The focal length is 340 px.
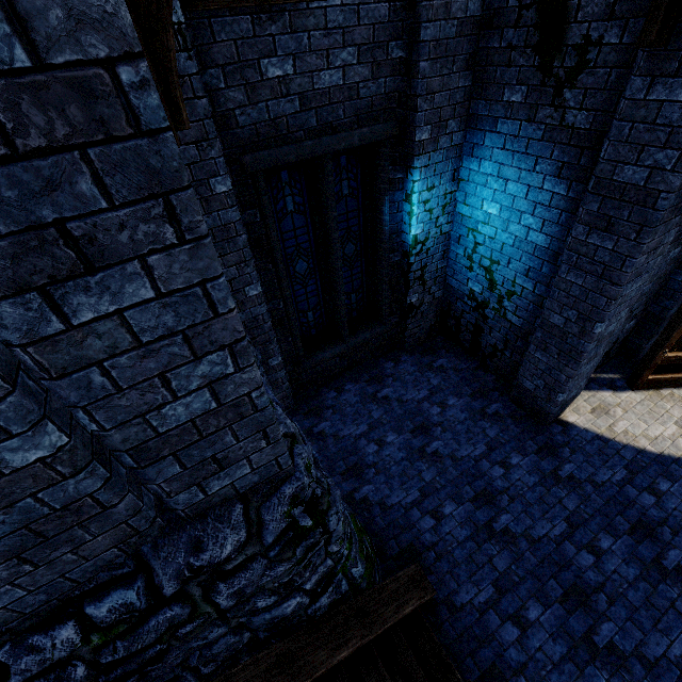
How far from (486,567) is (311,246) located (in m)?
5.50

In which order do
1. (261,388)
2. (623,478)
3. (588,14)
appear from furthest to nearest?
(623,478), (588,14), (261,388)

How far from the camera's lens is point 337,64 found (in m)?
4.22

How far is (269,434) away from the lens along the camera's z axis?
227cm

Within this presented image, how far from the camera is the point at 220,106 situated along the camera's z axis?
3.85 m

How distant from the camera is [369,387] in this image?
23.8 feet

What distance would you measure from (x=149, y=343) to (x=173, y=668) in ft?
9.81

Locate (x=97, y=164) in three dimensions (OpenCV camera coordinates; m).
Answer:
(-0.77, -0.56, 1.08)

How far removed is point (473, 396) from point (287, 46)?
6.28 metres

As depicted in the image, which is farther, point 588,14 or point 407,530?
point 407,530

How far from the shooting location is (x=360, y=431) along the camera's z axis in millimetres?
6480

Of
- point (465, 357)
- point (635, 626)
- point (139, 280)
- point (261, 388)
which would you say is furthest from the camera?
point (465, 357)

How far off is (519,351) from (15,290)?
6.87 m

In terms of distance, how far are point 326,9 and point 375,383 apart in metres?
5.88

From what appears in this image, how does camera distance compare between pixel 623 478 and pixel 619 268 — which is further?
pixel 623 478

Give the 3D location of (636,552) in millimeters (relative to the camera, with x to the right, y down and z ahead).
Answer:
(4065, 2908, 4688)

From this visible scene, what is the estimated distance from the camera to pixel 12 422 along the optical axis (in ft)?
4.55

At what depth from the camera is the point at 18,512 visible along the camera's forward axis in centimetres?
163

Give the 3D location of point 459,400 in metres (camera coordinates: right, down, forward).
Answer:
(2.37, 1.18, 6.81)

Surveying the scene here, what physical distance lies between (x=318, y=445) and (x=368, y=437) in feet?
3.10

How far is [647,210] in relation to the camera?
3.68m

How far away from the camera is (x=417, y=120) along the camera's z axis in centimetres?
491

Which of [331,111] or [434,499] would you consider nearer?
[331,111]
